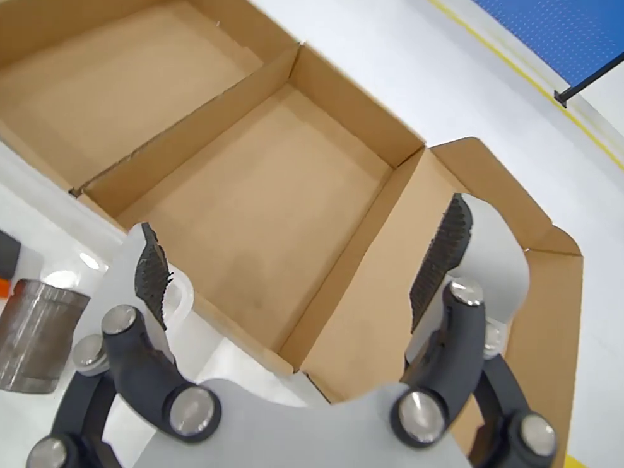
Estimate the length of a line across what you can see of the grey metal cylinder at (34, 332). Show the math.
Actual size ≈ 6.8 cm
Endpoints: (10, 391), (53, 287)
Apparent size = √((53 - 10)² + (391 - 287)²) = 113 px
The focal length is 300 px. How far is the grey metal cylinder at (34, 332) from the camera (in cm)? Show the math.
Distance from the camera = focal length · actual size / apparent size = 300 · 6.8 / 113 = 18.1 cm
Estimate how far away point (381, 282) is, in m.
0.281
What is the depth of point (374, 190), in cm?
40.5
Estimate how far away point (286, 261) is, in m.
0.325
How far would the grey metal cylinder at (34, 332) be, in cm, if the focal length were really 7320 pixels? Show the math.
Distance from the camera = focal length · actual size / apparent size = 7320 · 6.8 / 113 = 440.5 cm
